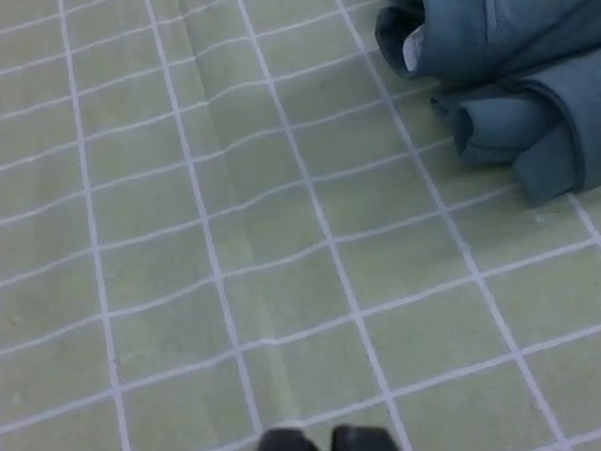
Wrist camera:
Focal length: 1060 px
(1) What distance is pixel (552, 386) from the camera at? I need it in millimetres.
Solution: About 356 mm
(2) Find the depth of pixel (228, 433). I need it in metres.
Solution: About 0.369 m
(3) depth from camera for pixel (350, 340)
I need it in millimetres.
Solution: About 387 mm
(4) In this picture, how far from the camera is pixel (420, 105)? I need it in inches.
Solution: About 18.5 in
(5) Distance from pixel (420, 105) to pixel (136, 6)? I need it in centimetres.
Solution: About 18.8 cm
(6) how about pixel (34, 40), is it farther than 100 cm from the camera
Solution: No
